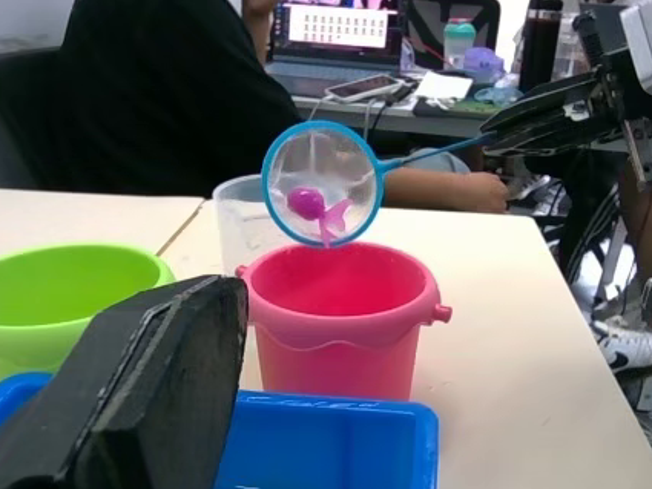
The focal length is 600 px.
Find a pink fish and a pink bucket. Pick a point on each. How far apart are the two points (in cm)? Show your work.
Pink fish: at (304, 201), depth ≈ 36.3 cm
Pink bucket: at (304, 324), depth ≈ 30.0 cm
Offset in the image plane ≈ 7.5 cm
Depth offset = 36.3 - 30.0 = 6.3 cm
Straight-line distance = √(offset in the image plane² + depth offset²) = √(7.5² + 6.3²) = 9.8 cm
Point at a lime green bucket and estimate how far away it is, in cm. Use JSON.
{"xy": [14, 313], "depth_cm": 35.5}
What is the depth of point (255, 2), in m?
1.040
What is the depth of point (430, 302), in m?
0.330
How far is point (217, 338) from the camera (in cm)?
8.3
